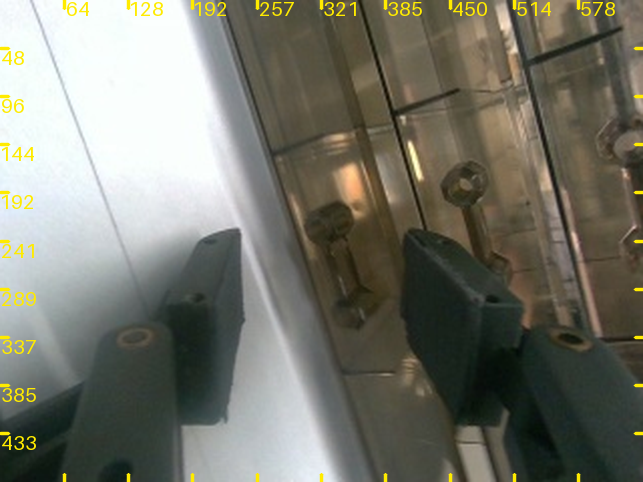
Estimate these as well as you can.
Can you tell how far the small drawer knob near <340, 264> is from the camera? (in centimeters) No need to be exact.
~12 cm
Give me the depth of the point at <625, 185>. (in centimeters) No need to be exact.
~10 cm
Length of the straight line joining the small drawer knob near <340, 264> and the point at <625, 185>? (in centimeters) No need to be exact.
~7 cm
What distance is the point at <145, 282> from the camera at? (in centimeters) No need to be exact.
~9 cm
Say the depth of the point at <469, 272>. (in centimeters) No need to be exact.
~8 cm
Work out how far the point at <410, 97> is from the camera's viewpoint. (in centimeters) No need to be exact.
~12 cm
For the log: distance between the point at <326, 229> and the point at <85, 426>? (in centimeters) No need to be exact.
~8 cm
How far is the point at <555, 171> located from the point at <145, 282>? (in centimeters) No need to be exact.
~10 cm
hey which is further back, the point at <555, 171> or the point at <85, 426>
The point at <555, 171>
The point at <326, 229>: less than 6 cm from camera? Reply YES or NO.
NO
